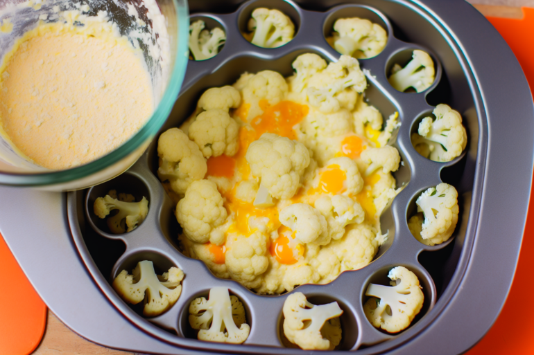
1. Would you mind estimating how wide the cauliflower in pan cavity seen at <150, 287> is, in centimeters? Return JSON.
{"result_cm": 4.5}
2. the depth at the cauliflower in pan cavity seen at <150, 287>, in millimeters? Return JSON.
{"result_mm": 308}
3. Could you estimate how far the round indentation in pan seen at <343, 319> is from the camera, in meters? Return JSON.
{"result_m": 0.318}
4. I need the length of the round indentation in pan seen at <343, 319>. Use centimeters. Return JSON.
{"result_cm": 5.3}
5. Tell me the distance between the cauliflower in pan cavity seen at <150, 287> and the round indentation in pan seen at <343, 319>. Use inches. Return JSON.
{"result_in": 5.1}
